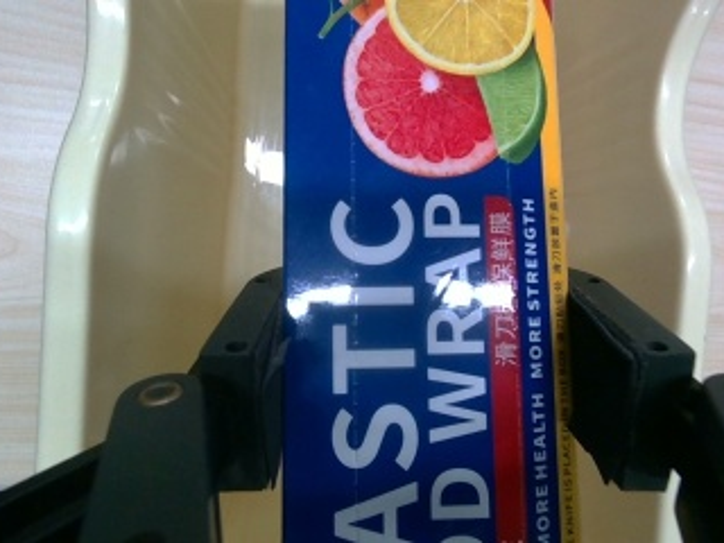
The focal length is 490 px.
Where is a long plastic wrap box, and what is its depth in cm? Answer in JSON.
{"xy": [419, 281], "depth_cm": 8.8}
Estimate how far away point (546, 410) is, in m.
0.086
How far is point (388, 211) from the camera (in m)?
0.089
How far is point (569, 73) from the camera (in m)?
0.194
